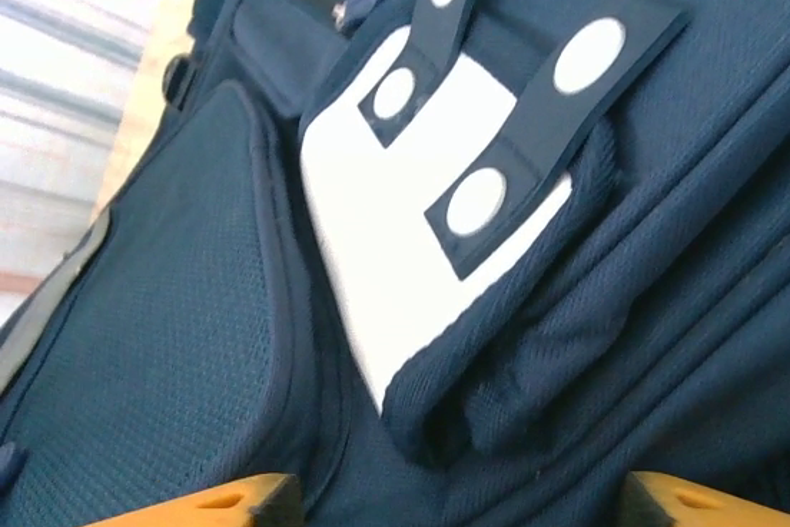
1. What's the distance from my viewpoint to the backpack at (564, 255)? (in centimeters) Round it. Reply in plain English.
9 cm from the camera.
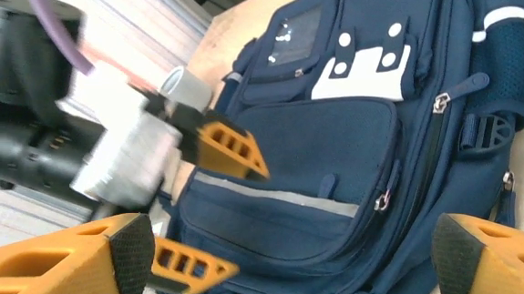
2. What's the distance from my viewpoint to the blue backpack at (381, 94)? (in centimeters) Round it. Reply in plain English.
29 cm from the camera.
